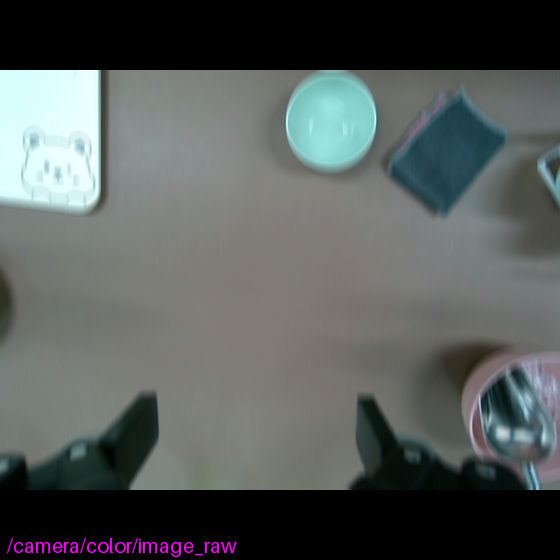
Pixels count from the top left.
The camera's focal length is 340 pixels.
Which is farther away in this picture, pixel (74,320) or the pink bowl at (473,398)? pixel (74,320)
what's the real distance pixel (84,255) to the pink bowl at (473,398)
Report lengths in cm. 63.8
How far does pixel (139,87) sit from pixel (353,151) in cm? 32.7
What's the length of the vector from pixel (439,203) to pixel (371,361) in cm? 27.4
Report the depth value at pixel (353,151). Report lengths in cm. 47.1
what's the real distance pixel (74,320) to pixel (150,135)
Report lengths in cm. 33.4
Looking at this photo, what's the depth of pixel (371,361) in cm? 57.1
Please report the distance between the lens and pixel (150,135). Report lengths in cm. 50.8
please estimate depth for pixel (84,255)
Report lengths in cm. 55.0
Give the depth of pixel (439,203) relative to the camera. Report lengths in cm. 49.9
